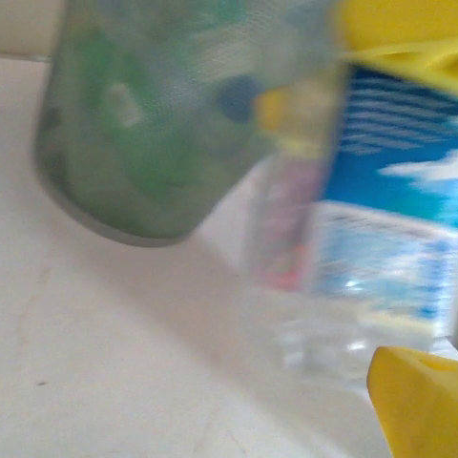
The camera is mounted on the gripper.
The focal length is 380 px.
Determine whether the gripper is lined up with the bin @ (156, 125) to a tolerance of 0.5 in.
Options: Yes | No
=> No
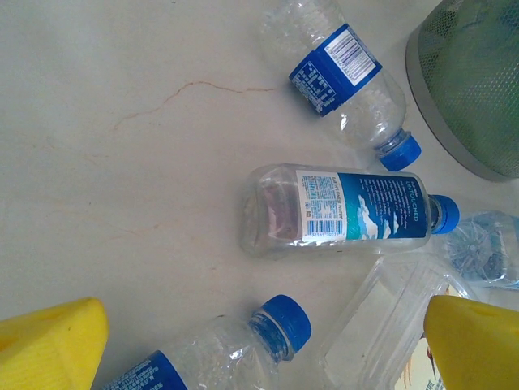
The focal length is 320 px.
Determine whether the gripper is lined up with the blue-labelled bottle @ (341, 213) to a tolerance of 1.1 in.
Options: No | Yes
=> No
